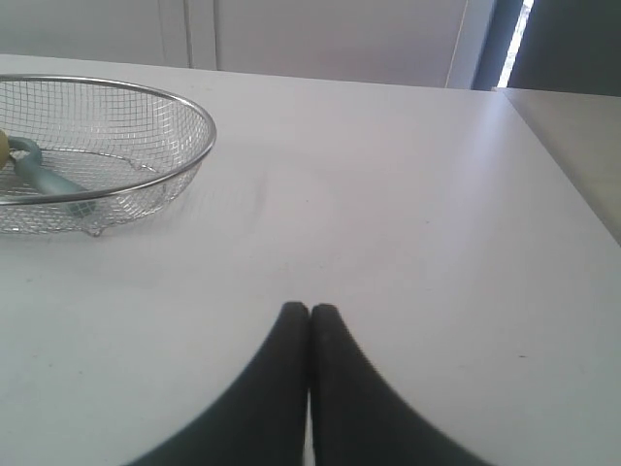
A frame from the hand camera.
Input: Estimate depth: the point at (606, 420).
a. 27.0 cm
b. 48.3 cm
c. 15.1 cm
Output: a
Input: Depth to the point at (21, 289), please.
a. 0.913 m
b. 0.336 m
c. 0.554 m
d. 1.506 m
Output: b
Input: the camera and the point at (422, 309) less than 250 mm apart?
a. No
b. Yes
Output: a
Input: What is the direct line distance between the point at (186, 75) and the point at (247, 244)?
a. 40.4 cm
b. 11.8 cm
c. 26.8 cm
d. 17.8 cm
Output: a
